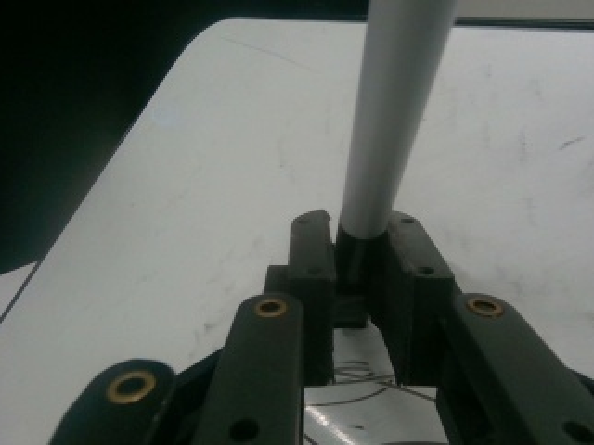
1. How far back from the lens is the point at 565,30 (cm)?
12.1 cm.
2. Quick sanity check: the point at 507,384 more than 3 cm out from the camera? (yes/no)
Yes.
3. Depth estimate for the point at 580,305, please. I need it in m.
0.089 m.
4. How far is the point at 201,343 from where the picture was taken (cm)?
14.6 cm.
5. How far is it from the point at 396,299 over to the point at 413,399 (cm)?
4.0 cm.
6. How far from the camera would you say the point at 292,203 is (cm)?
15.1 cm.
